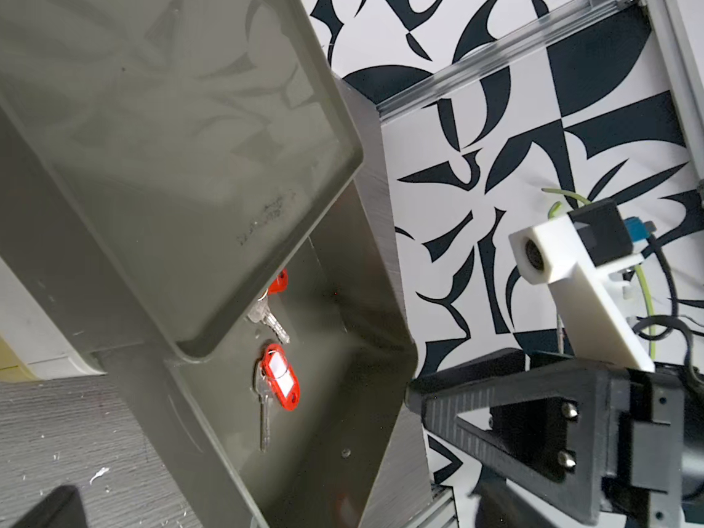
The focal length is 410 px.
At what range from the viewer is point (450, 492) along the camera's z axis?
818mm

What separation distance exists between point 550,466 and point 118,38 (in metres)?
0.254

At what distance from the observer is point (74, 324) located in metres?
0.147

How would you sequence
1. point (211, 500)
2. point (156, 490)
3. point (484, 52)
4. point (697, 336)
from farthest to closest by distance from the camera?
point (484, 52) → point (697, 336) → point (156, 490) → point (211, 500)

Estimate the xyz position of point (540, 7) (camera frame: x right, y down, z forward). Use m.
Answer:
(0.307, -0.406, 0.787)

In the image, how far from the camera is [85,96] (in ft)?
0.422

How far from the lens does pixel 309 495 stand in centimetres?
25.7

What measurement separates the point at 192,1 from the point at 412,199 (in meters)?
0.767

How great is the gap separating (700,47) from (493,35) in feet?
0.941

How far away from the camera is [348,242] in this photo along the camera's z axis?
1.041 feet

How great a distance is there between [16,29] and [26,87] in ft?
0.057

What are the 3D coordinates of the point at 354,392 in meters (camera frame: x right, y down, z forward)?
(-0.001, 0.095, 0.330)

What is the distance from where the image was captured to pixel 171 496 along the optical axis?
0.331 meters

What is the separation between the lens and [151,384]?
14.7 centimetres

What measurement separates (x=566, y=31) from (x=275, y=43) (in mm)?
738

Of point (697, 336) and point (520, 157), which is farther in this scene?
point (520, 157)

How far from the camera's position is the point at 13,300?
15.9cm

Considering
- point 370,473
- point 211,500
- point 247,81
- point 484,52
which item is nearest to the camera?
point 211,500

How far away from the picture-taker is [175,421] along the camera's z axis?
154mm

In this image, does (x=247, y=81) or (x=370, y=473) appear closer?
(x=247, y=81)

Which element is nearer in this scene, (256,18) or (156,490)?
(256,18)

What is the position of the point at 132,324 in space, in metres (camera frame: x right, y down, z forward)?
(-0.076, 0.019, 0.131)

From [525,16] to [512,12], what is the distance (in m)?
0.036
